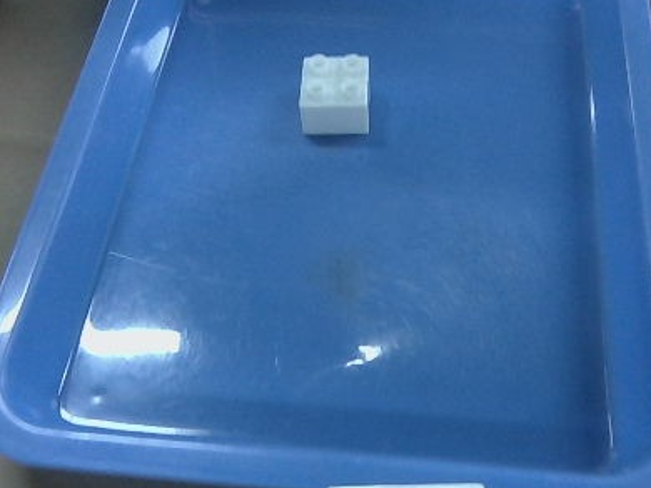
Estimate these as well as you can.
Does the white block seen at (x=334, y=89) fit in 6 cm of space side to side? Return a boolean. true
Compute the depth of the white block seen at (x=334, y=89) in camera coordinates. about 36.6 cm
